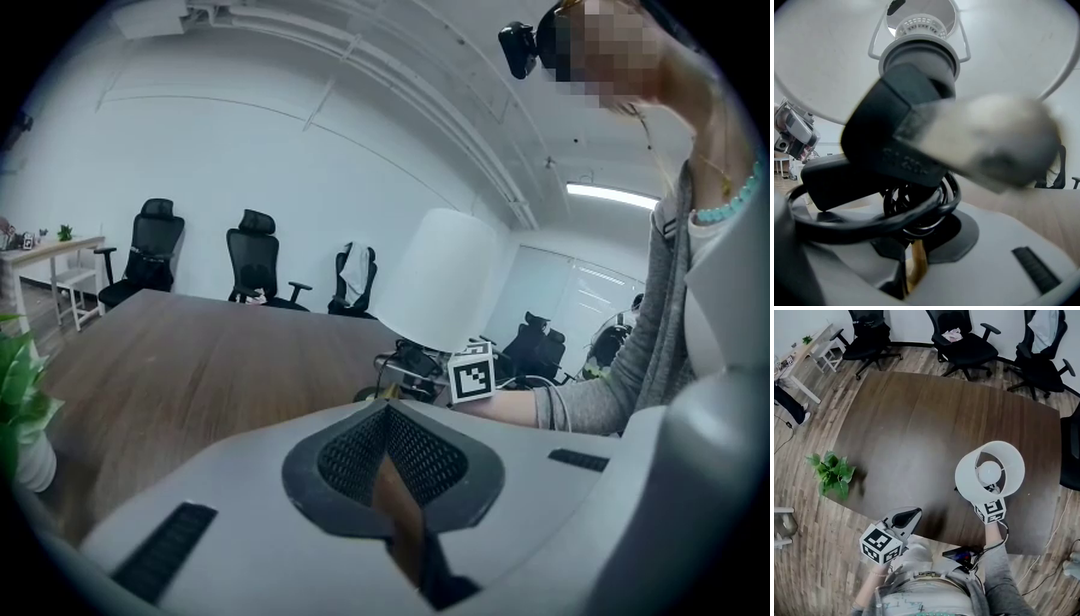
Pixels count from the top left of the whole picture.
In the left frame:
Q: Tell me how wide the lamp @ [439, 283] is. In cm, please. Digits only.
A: 13.0
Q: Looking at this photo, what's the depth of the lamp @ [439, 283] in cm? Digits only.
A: 21.0
